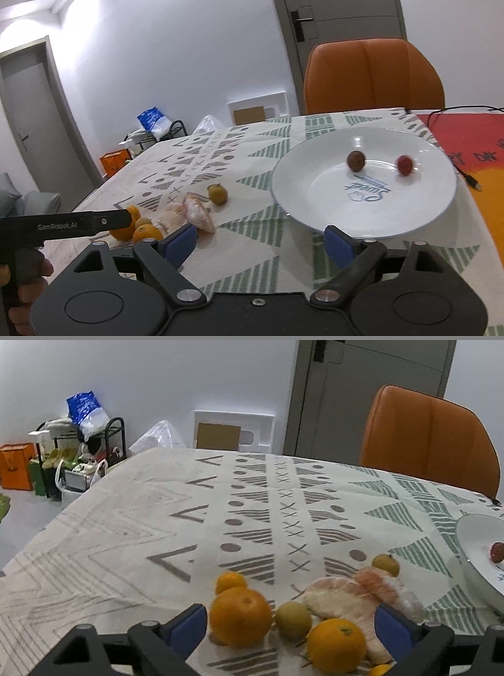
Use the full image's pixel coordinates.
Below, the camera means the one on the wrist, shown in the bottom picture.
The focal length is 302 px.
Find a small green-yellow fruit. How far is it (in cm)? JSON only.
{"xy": [294, 618], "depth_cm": 19.8}
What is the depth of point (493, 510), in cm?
44.8
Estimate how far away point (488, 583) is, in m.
0.23
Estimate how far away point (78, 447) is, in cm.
141.1
